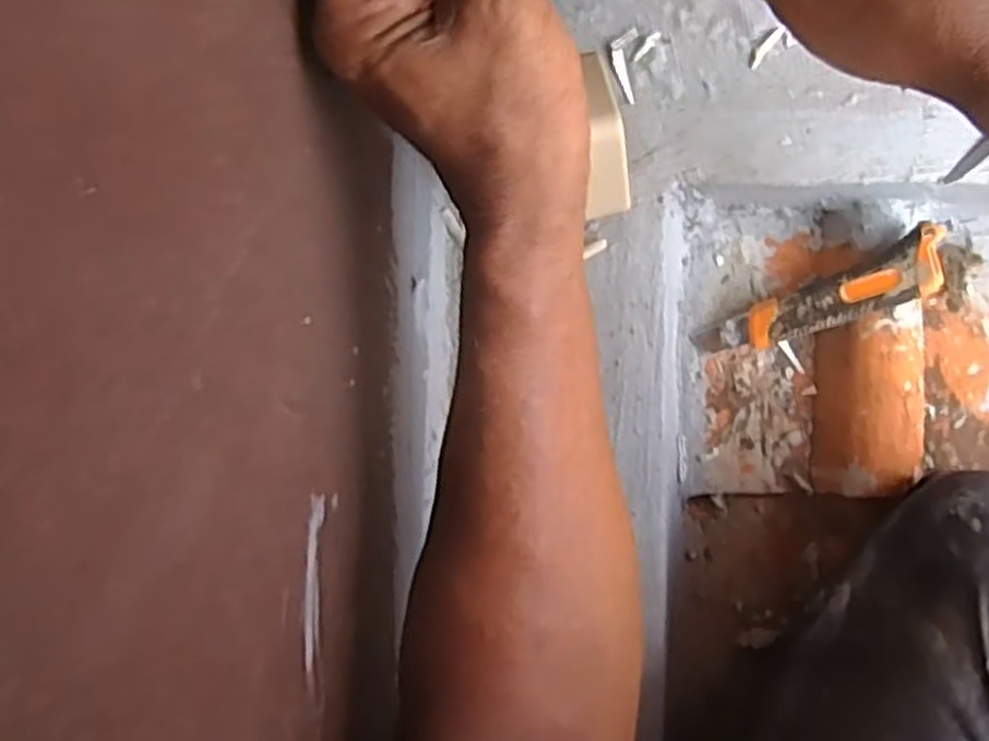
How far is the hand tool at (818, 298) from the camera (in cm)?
54.1
